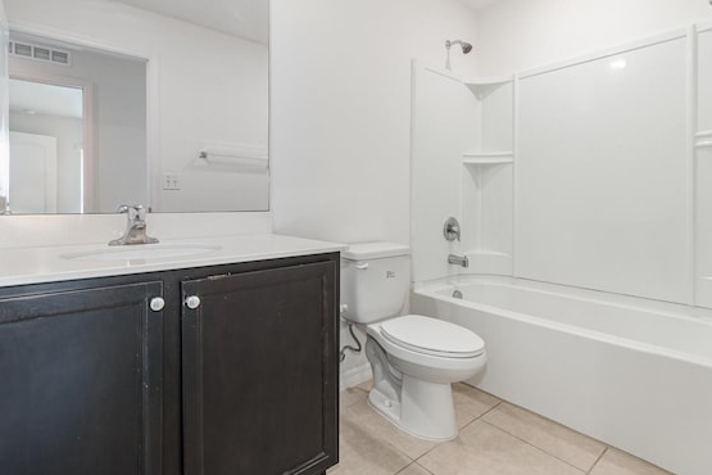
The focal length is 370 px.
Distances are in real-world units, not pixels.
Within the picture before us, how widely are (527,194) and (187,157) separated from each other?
2.18 meters

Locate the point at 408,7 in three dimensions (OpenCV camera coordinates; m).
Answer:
(0.33, -1.46, 2.30)

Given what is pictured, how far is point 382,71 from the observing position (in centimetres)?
218

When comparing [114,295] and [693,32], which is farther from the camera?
[693,32]

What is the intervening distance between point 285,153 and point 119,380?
118 centimetres

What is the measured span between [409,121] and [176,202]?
1507mm

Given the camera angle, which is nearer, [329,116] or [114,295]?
[114,295]

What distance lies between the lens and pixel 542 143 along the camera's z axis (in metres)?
2.51

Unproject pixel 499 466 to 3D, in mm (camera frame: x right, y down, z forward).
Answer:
(571, 910, 1522)

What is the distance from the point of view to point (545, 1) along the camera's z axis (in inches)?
97.2

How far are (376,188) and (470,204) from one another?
3.11 feet

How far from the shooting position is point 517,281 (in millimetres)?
2684

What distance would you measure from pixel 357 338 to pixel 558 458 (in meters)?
1.03

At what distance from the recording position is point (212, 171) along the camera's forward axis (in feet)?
5.14

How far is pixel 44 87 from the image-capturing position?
48.1 inches

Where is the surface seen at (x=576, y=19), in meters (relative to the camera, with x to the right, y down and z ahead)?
(1.40, -1.39, 2.36)

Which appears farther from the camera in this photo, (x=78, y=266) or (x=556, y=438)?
(x=556, y=438)

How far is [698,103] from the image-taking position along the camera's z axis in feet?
6.29

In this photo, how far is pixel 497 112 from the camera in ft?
8.95

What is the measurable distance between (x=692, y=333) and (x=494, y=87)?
74.9 inches

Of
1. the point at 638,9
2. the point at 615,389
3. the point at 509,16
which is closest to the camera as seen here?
the point at 615,389

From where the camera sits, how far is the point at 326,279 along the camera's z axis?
130 centimetres

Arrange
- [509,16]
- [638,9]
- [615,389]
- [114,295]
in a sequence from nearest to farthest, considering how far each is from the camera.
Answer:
[114,295] → [615,389] → [638,9] → [509,16]
